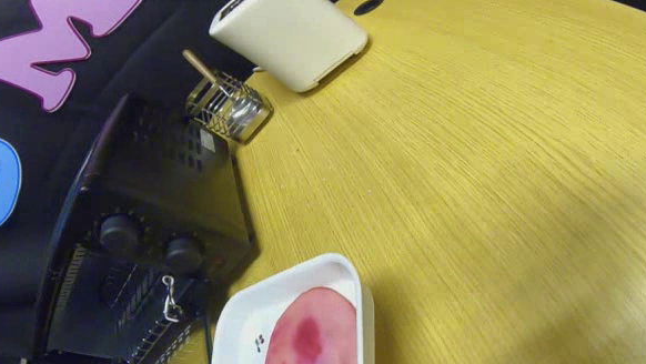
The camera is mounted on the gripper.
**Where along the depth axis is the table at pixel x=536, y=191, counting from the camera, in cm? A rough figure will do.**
About 20 cm.

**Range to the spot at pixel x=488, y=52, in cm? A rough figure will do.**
29 cm from the camera.

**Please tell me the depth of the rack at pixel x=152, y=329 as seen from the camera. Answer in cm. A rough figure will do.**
Estimated at 36 cm.

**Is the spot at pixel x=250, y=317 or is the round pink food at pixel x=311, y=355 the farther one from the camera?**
The spot at pixel x=250, y=317 lies farther out.

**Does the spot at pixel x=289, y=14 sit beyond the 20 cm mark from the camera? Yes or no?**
Yes

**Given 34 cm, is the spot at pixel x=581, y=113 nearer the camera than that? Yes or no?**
Yes

